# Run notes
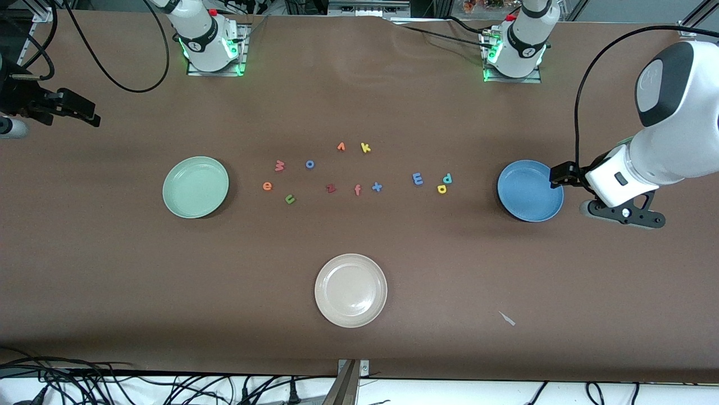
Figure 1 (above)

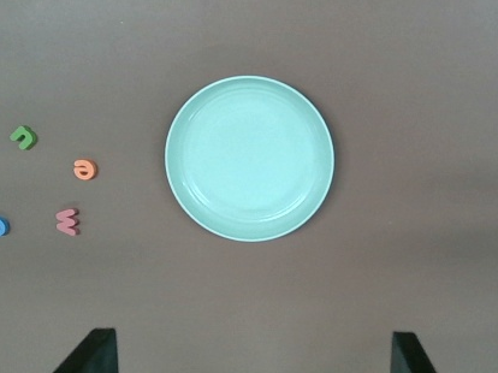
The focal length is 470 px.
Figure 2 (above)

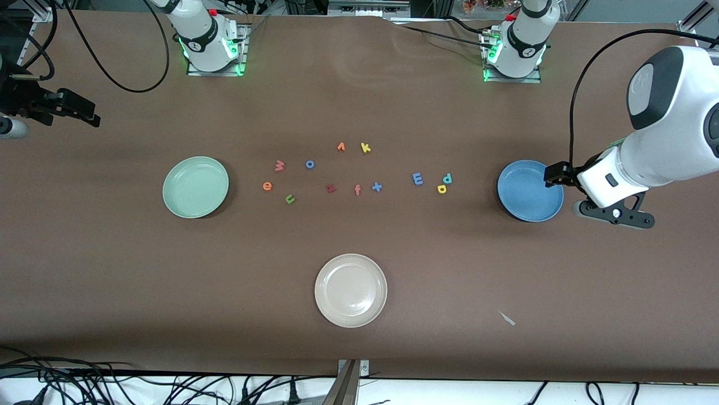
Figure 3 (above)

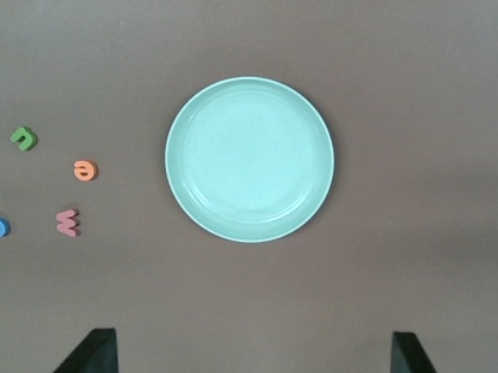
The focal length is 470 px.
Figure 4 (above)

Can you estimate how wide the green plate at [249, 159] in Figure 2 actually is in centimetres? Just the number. 19.9
